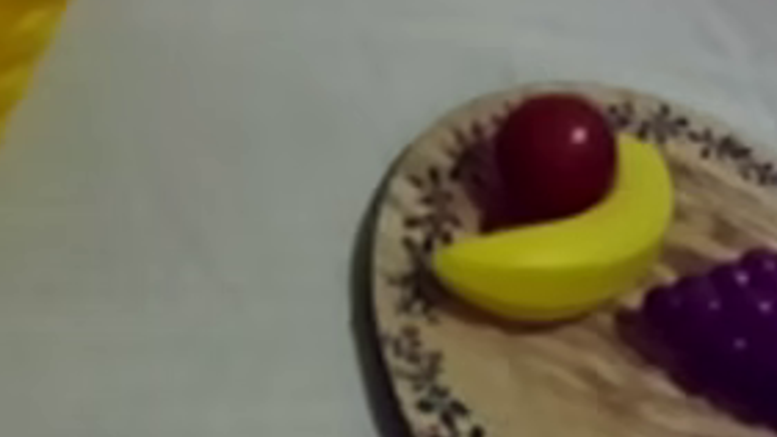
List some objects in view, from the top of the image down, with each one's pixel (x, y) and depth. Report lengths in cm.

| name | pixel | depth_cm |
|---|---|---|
| red ball | [554, 153] | 39.6 |
| yellow banana | [551, 272] | 37.3 |

